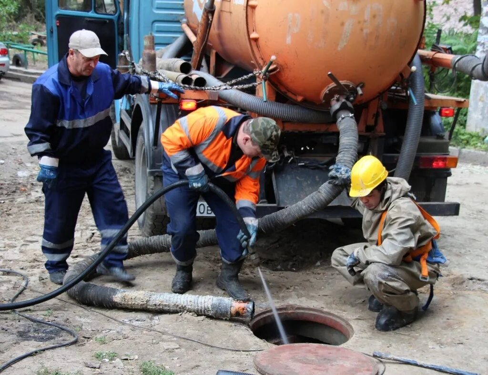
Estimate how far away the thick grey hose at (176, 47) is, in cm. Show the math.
Endpoints: (161, 58), (185, 34)
Physical size ≈ 31.3 cm
Size in the image = √((185 - 161)² + (58 - 34)²) = 34 px
Focal length ≈ 600 px
Distance = focal length · physical size / size in the image = 600 · 31.3 / 34 = 552.4 cm
